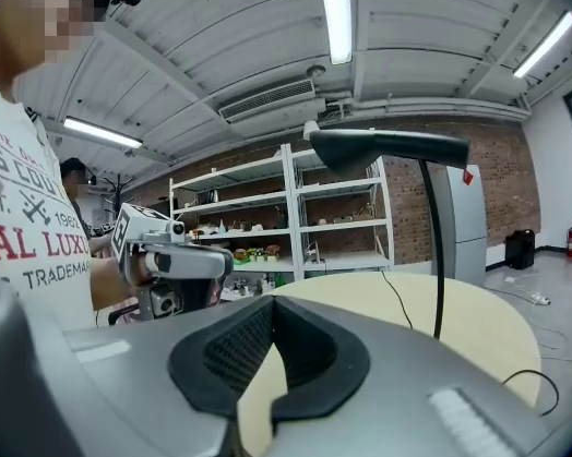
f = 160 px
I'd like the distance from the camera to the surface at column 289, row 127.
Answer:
Somewhere near 7.4 feet.
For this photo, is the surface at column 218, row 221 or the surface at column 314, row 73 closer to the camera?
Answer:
The closer one is the surface at column 314, row 73.
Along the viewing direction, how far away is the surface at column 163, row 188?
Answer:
Roughly 10.7 feet from the viewpoint.
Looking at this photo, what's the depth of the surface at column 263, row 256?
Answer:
About 7.2 feet from the camera.
